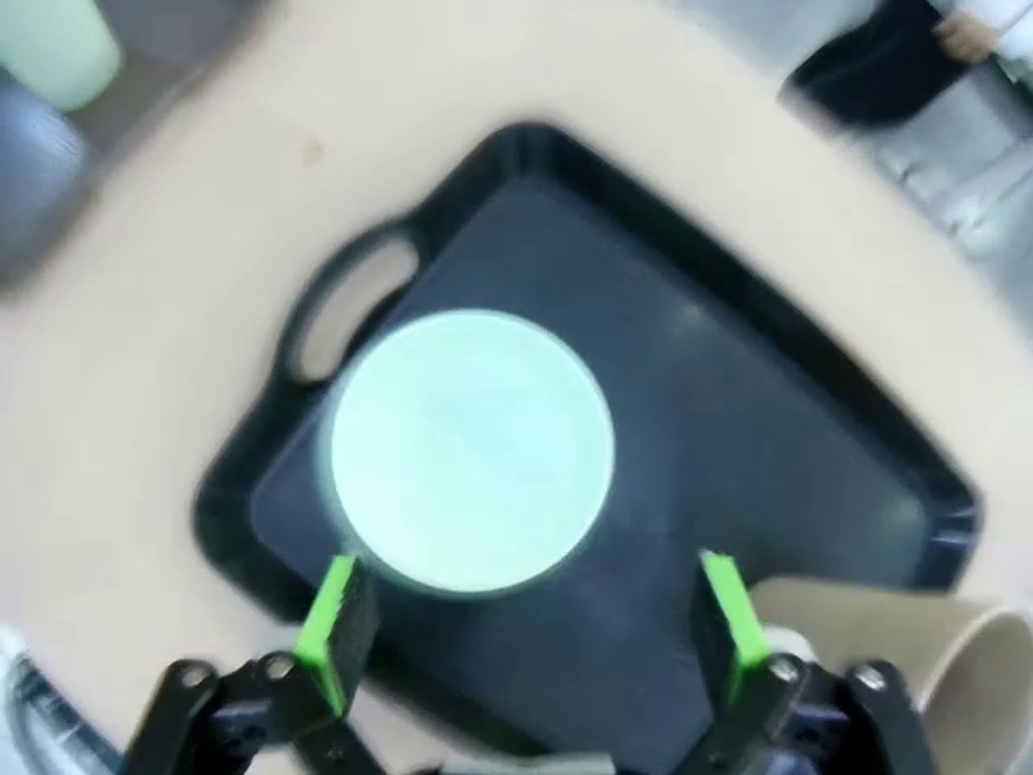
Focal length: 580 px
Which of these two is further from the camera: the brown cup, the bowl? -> The bowl.
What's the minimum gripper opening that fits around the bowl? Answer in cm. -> Approximately 11.6 cm.
